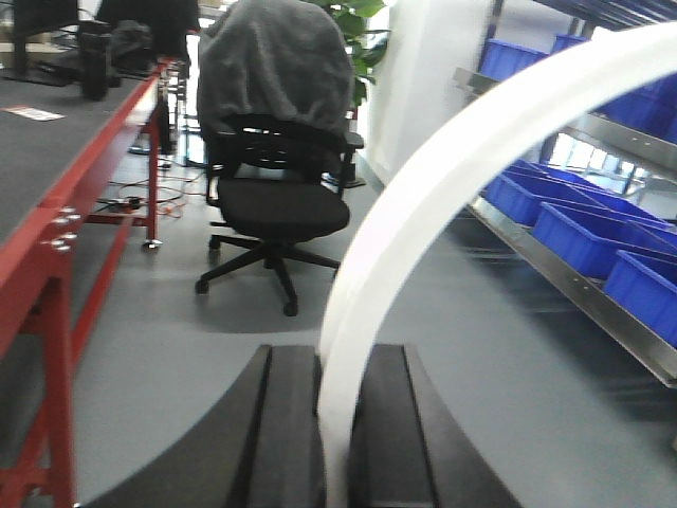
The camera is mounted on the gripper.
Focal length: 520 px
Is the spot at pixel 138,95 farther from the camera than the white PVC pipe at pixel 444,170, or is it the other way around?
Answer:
The spot at pixel 138,95
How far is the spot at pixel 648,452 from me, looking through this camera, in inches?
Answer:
About 65.7 in
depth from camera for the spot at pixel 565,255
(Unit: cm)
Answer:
About 198.1 cm
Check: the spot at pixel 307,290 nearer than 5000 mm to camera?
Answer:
Yes
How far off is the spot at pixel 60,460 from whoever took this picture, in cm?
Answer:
About 109.6 cm
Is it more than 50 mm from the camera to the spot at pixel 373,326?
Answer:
Yes
